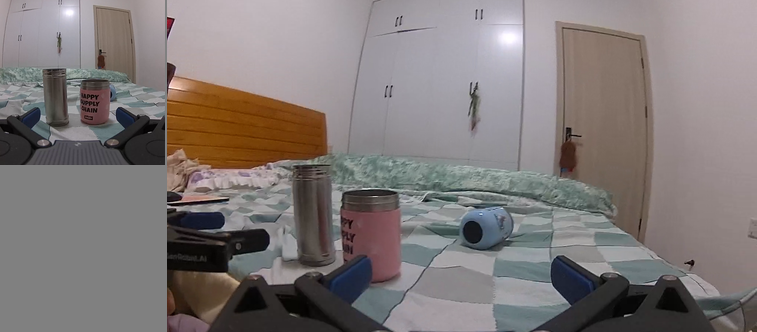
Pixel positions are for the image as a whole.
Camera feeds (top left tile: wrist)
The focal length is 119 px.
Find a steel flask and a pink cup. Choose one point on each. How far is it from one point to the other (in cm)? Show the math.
Steel flask: at (56, 97), depth ≈ 27.9 cm
Pink cup: at (95, 102), depth ≈ 28.0 cm
Difference across the image ≈ 9.4 cm
Depth difference = 28.0 - 27.9 = 0.1 cm
Distance = sqrt(difference across the image^2 + depth difference^2) = sqrt(9.4^2 + 0.1^2) = 9.4 cm
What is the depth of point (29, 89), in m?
0.889
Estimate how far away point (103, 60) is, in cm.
233.5
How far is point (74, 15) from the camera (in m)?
2.289
